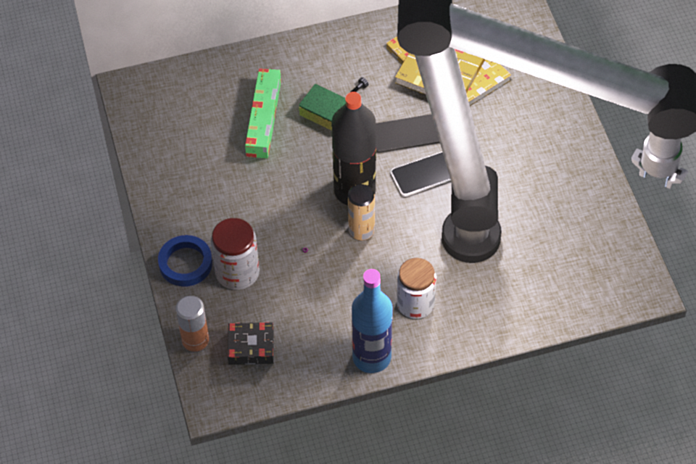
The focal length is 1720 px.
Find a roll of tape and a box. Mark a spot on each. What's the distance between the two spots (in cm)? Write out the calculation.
Roll of tape: pixel (185, 277), depth ≈ 343.7 cm
Box: pixel (250, 343), depth ≈ 334.5 cm
Gap in the image plane ≈ 18.4 cm
Depth gap = 343.7 - 334.5 = 9.2 cm
Straight-line distance = √(gap in the image plane² + depth gap²) = √(18.4² + 9.2²) = 20.6 cm
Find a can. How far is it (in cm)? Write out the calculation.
Location: (192, 323)
Edges: (179, 326), (205, 321)
Size in the image = √((205 - 179)² + (326 - 321)²) = 26 px
Real size ≈ 5.0 cm
Depth = focal length × real size / size in the image = 1720 × 5.0 / 26 = 330.8 cm
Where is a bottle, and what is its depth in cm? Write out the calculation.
Location: (371, 326)
Edges: (351, 321), (391, 321)
Size in the image = 391 - 351 = 40 px
Real size ≈ 7.4 cm
Depth = focal length × real size / size in the image = 1720 × 7.4 / 40 = 318.2 cm
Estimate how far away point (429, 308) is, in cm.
338.7
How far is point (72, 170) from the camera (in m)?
4.50
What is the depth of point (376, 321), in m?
3.18
